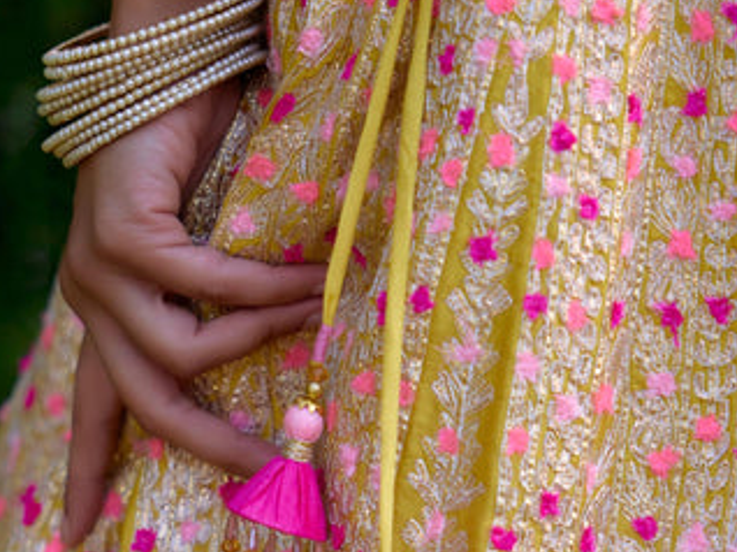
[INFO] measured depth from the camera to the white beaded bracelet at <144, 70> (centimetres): 75.9
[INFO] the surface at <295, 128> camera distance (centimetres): 73.9
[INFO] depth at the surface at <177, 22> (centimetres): 75.2
